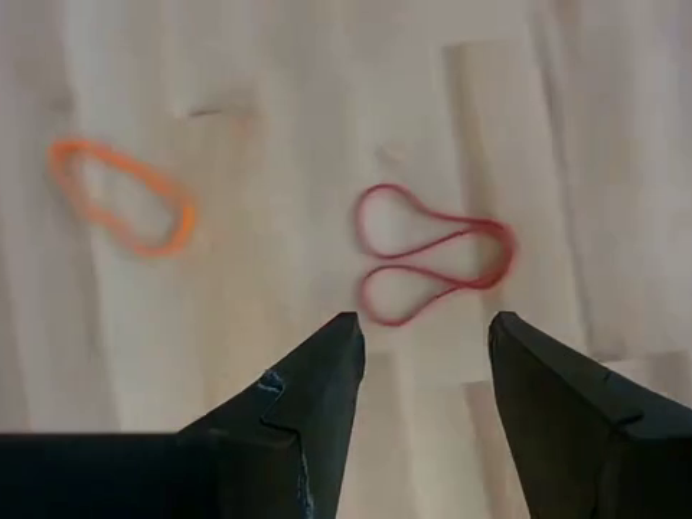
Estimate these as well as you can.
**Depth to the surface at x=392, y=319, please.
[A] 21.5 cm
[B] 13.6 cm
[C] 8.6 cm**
A

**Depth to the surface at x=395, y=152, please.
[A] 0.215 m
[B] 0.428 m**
A

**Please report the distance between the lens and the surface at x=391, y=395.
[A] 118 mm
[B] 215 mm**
B

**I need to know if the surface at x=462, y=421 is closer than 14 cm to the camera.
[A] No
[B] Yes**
A

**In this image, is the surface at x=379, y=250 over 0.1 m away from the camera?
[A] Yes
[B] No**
A

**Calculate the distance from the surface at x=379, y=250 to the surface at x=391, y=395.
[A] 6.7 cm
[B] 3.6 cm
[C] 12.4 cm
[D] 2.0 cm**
A

